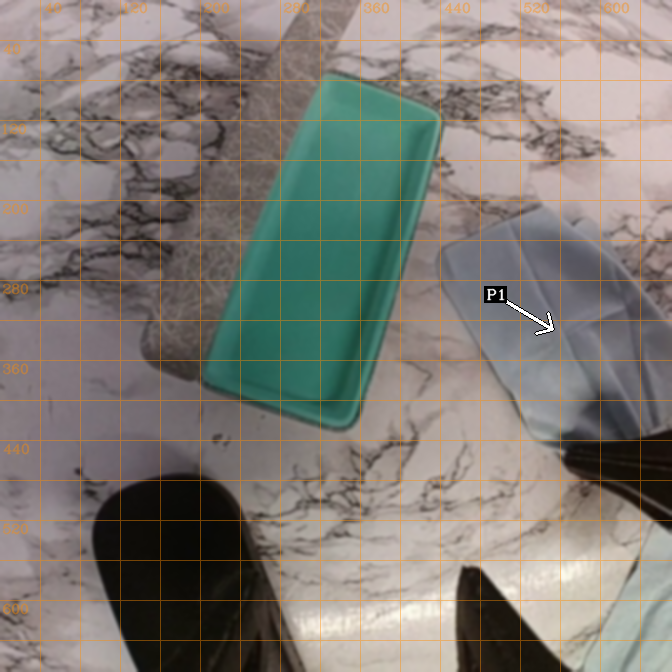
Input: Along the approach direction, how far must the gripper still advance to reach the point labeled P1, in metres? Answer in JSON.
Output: {"answer_m": 0.143}
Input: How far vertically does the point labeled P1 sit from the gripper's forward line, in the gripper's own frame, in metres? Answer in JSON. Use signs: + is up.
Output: {"up_m": 0.002}
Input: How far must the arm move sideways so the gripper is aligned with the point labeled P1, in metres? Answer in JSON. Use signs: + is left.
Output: {"left_m": -0.096}
